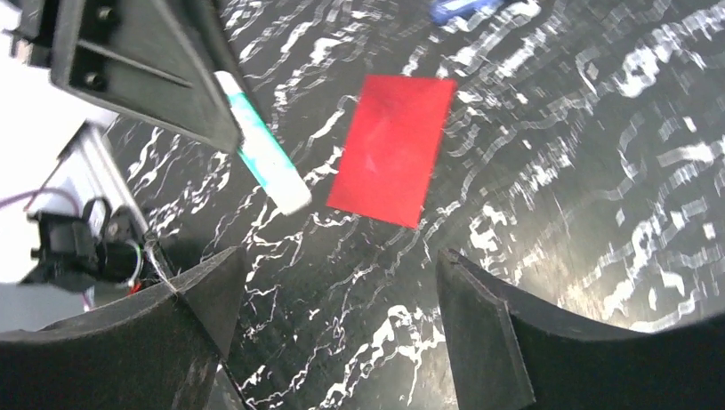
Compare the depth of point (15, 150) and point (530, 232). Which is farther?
Point (15, 150)
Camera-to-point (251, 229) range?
Approximately 485 mm
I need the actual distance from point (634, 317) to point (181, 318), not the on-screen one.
Approximately 347 mm
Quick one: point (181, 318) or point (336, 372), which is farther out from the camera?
Point (336, 372)
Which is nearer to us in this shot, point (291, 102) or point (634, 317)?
Point (634, 317)
